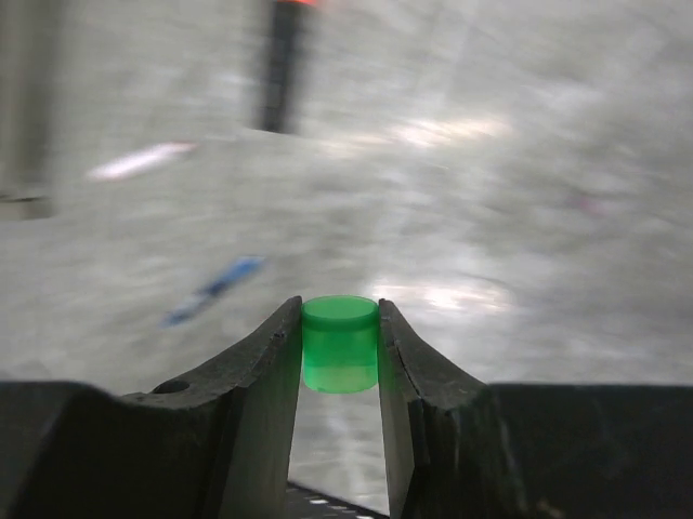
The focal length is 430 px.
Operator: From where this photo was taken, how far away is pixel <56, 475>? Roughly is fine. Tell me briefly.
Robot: Pixel <56, 475> has a depth from the camera of 3cm.
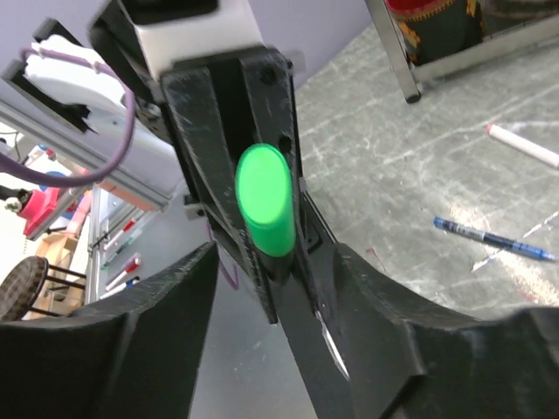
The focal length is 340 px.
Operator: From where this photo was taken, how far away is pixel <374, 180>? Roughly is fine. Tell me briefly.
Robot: Pixel <374, 180> has a depth from the camera of 50cm.
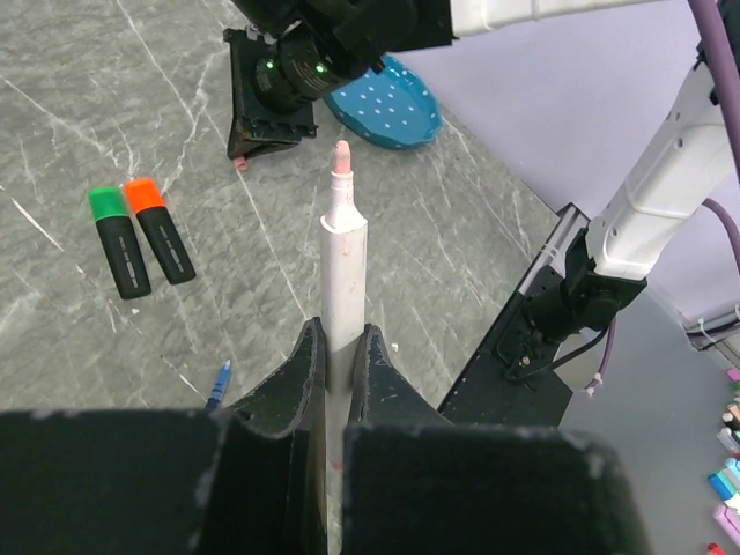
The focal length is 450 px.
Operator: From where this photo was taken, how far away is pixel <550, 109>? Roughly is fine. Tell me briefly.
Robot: Pixel <550, 109> has a depth from the camera of 72cm.
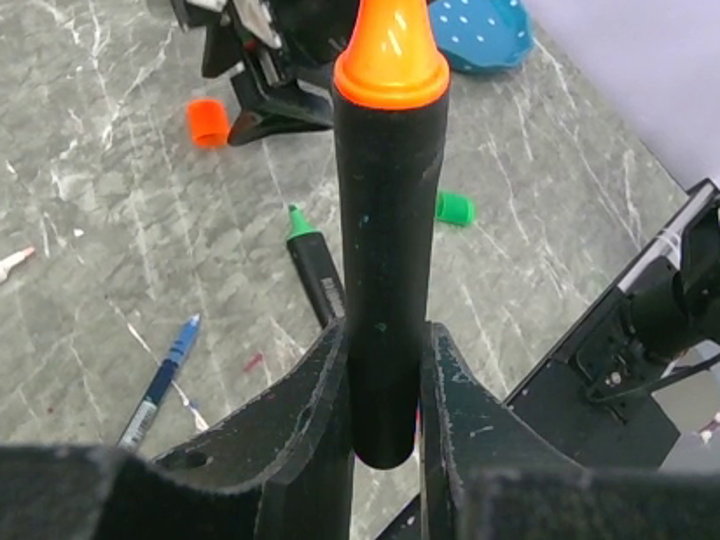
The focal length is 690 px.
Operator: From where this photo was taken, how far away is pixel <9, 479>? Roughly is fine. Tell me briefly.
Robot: Pixel <9, 479> has a depth from the camera of 4cm.
